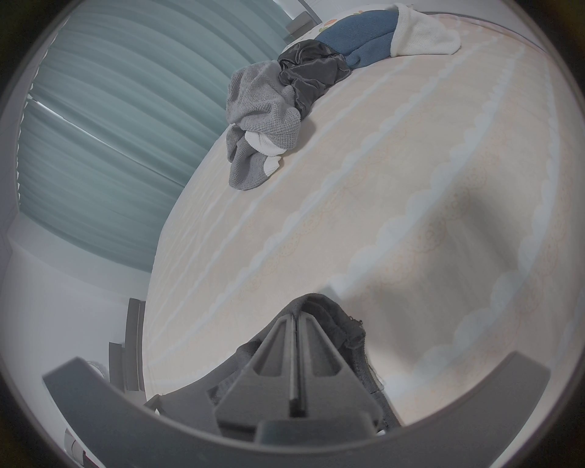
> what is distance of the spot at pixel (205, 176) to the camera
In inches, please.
22.8 inches
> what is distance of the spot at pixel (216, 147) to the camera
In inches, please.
29.1 inches
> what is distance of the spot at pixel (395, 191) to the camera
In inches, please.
4.0 inches
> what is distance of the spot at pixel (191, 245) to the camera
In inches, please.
14.1 inches
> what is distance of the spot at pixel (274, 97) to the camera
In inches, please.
6.9 inches
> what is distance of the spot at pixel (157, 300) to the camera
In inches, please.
19.9 inches
